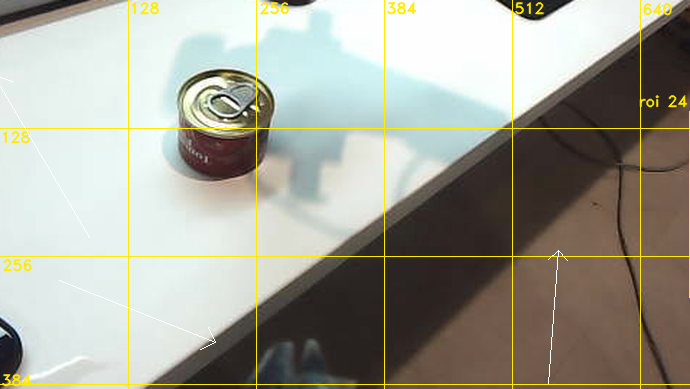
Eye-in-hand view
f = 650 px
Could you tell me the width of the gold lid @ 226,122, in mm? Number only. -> 53
